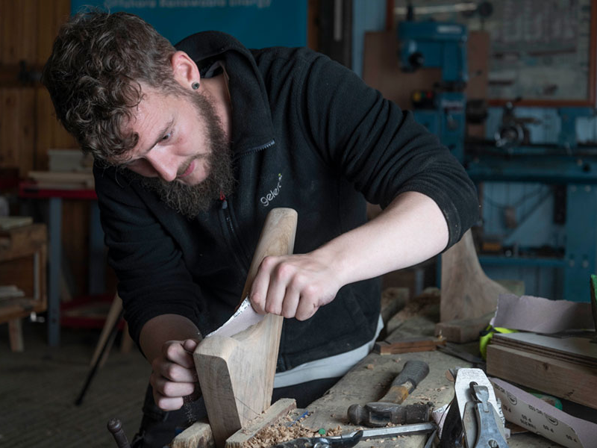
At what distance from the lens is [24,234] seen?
13.9 ft

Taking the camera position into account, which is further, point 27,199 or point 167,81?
point 27,199

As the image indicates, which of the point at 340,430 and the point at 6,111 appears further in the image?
the point at 6,111

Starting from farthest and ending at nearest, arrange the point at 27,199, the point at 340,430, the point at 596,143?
the point at 27,199
the point at 596,143
the point at 340,430

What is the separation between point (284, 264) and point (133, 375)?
11.0ft

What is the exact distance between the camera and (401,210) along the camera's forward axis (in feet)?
3.95

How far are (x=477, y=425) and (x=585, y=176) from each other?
146 inches

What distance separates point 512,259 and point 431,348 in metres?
3.06

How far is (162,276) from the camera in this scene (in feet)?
5.42

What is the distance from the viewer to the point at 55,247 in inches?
177

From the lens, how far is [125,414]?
11.6 feet

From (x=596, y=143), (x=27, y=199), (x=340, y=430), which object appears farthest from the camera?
(x=27, y=199)

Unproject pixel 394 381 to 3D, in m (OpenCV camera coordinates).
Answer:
(0.19, 0.30, 1.29)

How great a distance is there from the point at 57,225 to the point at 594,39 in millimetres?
4112

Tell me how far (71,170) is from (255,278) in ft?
13.0

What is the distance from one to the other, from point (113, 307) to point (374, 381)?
2979 mm

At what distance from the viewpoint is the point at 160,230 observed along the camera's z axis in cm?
168

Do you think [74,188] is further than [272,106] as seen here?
Yes

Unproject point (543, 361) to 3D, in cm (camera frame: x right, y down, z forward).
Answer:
(45, 25, 121)

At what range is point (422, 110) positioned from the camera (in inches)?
182

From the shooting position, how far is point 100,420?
11.5ft

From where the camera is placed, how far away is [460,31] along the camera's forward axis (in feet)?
14.8

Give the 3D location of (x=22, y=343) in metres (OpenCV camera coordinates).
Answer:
(-1.93, 0.84, 4.71)
